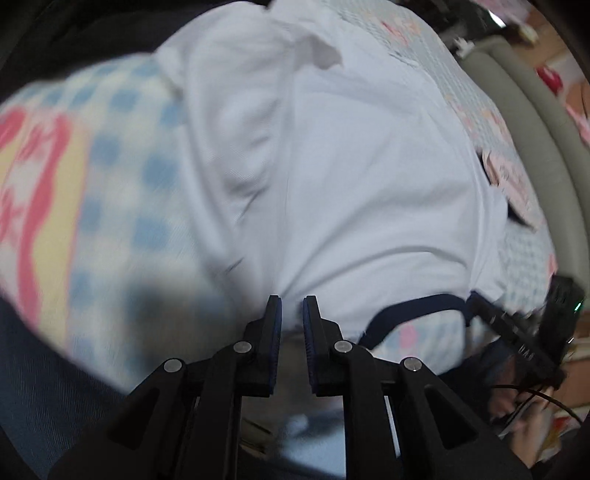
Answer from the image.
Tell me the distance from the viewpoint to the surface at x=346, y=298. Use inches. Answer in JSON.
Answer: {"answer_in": 5.0}
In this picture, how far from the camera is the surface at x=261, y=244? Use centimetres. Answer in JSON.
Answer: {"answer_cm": 11.6}
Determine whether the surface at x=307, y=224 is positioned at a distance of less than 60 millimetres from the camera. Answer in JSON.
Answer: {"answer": false}
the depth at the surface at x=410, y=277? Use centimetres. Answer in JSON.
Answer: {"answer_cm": 14.5}
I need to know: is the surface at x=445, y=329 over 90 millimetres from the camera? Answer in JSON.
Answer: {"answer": true}
